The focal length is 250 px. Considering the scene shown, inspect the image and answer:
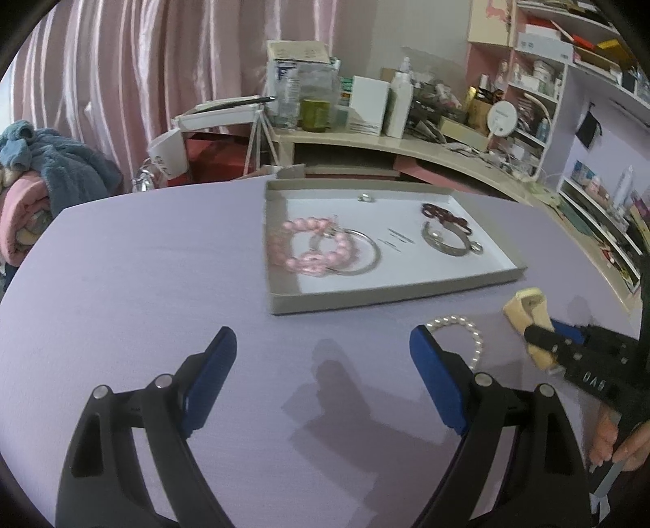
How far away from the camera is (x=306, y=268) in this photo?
0.748 ft

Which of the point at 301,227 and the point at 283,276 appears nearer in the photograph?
the point at 283,276

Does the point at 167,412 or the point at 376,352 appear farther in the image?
the point at 376,352

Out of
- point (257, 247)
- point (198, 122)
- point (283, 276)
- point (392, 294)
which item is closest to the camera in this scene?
point (392, 294)

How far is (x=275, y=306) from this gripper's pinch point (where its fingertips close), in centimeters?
6.5

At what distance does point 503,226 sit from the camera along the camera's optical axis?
14.09 inches

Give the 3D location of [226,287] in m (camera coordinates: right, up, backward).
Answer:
(-0.088, -0.020, -0.211)

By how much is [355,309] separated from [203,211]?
231 mm

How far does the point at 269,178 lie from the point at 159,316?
1.497ft

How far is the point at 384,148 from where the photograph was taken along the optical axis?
2.121 feet

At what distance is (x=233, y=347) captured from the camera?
0.10 meters

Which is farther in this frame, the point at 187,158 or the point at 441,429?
the point at 187,158

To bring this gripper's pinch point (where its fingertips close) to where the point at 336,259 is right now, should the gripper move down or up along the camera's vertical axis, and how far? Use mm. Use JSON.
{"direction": "up", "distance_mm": 40}

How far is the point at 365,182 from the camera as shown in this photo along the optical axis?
0.33 metres

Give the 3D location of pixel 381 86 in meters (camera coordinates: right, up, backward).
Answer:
(0.171, 0.540, -0.597)

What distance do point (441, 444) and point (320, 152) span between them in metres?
0.76

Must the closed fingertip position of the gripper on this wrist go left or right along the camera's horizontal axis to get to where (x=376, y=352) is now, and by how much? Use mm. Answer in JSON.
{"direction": "right", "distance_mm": 40}

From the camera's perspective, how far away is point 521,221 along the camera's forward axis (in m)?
0.39

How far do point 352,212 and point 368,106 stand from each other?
54.0 centimetres

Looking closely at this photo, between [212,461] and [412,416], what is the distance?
0.14 metres

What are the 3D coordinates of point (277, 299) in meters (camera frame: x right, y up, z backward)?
(-0.034, -0.024, -0.178)

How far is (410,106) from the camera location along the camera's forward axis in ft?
2.66

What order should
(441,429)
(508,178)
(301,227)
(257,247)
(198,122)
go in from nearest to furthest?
(441,429), (257,247), (301,227), (198,122), (508,178)

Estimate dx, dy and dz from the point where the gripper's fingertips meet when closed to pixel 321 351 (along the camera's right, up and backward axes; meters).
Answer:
(-0.002, -0.028, -0.046)

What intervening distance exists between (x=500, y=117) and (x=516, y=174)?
0.861 ft

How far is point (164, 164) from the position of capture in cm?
46.4

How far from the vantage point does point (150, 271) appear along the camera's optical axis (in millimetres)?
212
